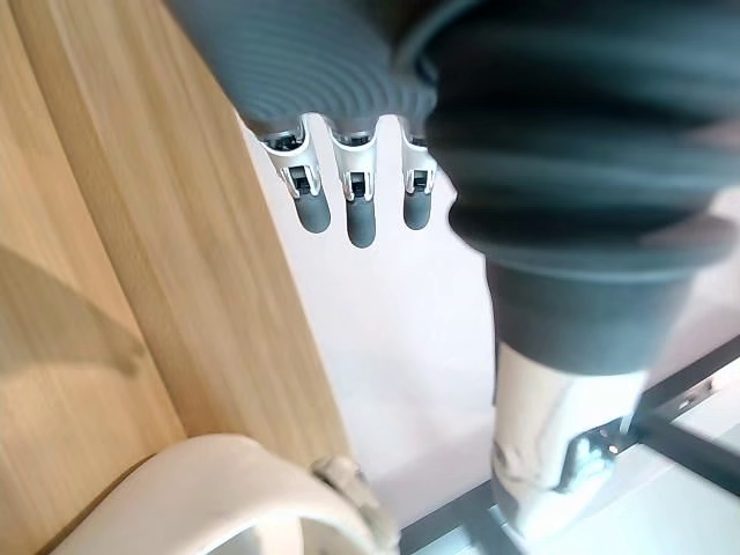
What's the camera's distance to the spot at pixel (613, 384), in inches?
Approximately 2.7 inches.
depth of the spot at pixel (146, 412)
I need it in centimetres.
Approximately 12.8 centimetres.
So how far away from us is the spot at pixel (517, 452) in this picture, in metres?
Approximately 0.085 metres.
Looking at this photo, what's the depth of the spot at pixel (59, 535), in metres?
Approximately 0.083 metres.
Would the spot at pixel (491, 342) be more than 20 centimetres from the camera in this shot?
Yep.
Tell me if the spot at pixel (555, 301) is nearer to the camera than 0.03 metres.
Nope.
